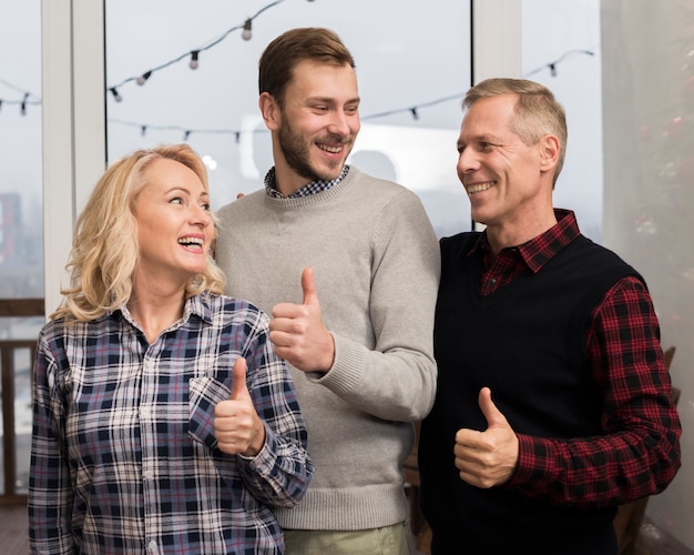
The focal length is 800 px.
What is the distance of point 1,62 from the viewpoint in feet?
8.13

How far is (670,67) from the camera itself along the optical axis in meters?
2.48

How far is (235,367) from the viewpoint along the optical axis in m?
1.44

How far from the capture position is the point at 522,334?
161cm

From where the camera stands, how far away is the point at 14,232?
2492mm

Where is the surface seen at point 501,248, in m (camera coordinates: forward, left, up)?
(1.75, -0.34, 0.06)

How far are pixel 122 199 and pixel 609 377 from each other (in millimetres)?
1042

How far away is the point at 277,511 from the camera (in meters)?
1.68

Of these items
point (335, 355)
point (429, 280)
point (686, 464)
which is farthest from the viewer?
point (686, 464)

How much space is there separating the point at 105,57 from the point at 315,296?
4.50 feet

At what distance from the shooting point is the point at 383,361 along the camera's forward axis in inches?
60.1

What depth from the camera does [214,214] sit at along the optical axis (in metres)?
1.83

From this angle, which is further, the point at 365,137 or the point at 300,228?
the point at 365,137

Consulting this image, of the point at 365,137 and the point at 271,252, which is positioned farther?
the point at 365,137

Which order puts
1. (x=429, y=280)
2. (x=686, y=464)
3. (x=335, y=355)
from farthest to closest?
(x=686, y=464) → (x=429, y=280) → (x=335, y=355)

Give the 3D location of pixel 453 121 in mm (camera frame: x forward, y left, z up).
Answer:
(2496, -336, 489)

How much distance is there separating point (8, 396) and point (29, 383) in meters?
0.08

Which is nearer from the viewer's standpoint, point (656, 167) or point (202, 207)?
point (202, 207)

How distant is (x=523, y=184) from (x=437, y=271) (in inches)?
10.8

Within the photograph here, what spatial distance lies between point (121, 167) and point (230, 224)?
32cm

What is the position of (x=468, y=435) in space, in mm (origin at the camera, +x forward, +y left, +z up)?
(1461, -223, -290)

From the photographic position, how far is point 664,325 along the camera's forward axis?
2543mm

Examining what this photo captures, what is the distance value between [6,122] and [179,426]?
145cm
